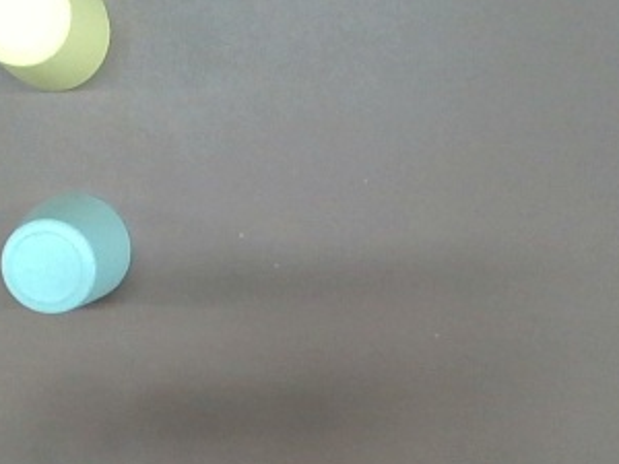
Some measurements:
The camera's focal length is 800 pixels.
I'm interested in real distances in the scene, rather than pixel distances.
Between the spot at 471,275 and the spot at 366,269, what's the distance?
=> 2.9 in
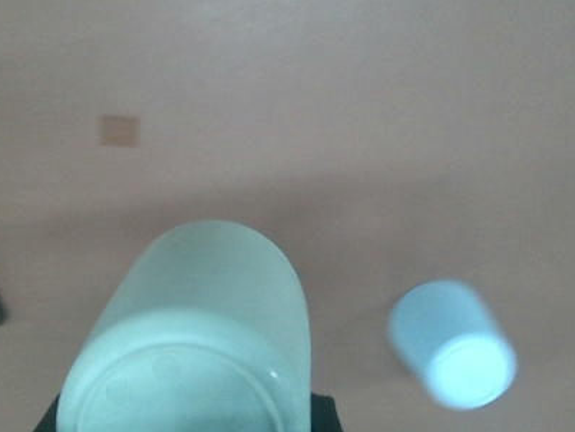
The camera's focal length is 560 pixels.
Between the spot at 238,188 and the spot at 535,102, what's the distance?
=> 9.1 in
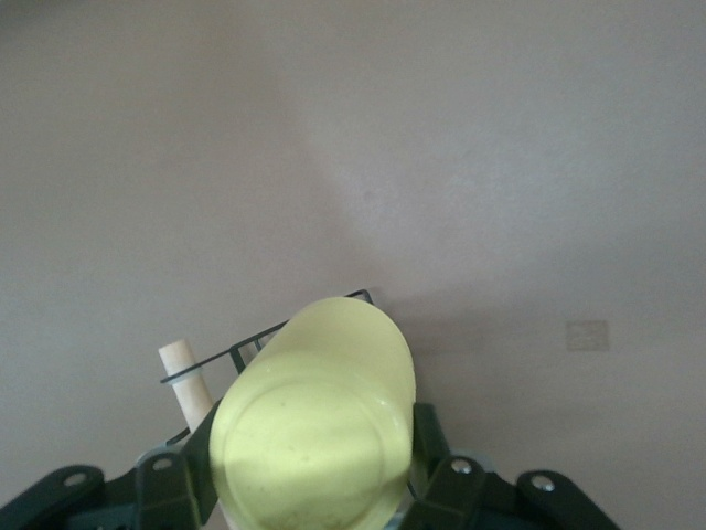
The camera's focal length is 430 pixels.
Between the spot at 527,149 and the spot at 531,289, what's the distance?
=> 4.3 in
